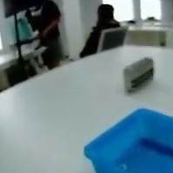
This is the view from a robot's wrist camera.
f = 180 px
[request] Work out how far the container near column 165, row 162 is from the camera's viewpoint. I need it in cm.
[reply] 22
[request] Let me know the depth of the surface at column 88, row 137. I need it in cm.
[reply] 32
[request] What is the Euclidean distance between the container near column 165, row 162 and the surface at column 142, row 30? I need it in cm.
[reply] 363
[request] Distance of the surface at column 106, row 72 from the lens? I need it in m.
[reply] 0.68
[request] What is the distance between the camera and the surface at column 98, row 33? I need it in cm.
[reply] 175
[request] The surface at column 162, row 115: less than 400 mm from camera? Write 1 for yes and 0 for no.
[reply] 1
